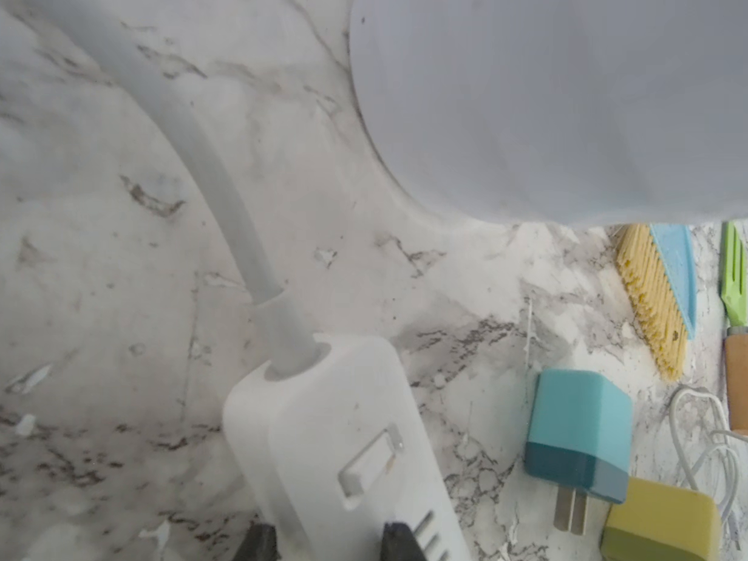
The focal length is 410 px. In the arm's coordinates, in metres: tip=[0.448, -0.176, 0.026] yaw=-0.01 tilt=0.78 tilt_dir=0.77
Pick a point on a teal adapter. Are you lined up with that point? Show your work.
Teal adapter: at (578, 430)
Going straight down, the gripper lands at: (322, 540)
Error right in the picture ≈ 0.123 m
Error up in the picture ≈ 0.009 m
Picture right, in the arm's axes = (cos(yaw), sin(yaw)) = (cos(-0.01), sin(-0.01)) = (1.000, -0.010)
Picture up, in the arm's axes = (-sin(yaw), cos(yaw)) = (0.010, 1.000)
Move = error right × picture right + error up × picture up = 0.123 × (1.000, -0.010) + 0.009 × (0.010, 1.000) = (0.123, 0.008) m
New position = tip + move = (0.448, -0.176) + (0.123, 0.008) = (0.571, -0.168) m
Distance to move = √(0.123² + 0.008²) = 0.123 m
Lined up (within 0.02 m)? 0.123 ≥ 0.02, so no
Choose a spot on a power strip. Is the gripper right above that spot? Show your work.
Power strip: at (339, 418)
Going straight down, the gripper lands at: (322, 540)
Error right in the picture ≈ -0.004 m
Error up in the picture ≈ 0.029 m
Picture right, in the arm's axes = (cos(yaw), sin(yaw)) = (cos(-0.01), sin(-0.01)) = (1.000, -0.010)
Picture up, in the arm's axes = (-sin(yaw), cos(yaw)) = (0.010, 1.000)
Move = error right × picture right + error up × picture up = -0.004 × (1.000, -0.010) + 0.029 × (0.010, 1.000) = (-0.004, 0.029) m
New position = tip + move = (0.448, -0.176) + (-0.004, 0.029) = (0.444, -0.147) m
Distance to move = √((-0.004)² + 0.029²) = 0.029 m
Lined up (within 0.02 m)? 0.029 ≥ 0.02, so no
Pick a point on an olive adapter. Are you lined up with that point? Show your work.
Olive adapter: at (659, 544)
Going straight down, the gripper lands at: (322, 540)
Error right in the picture ≈ 0.200 m
Error up in the picture ≈ -0.053 m
Picture right, in the arm's axes = (cos(yaw), sin(yaw)) = (cos(-0.01), sin(-0.01)) = (1.000, -0.010)
Picture up, in the arm's axes = (-sin(yaw), cos(yaw)) = (0.010, 1.000)
Move = error right × picture right + error up × picture up = 0.200 × (1.000, -0.010) + (-0.053) × (0.010, 1.000) = (0.199, -0.055) m
New position = tip + move = (0.448, -0.176) + (0.199, -0.055) = (0.647, -0.231) m
Distance to move = √(0.199² + (-0.055)²) = 0.206 m
Lined up (within 0.02 m)? 0.206 ≥ 0.02, so no
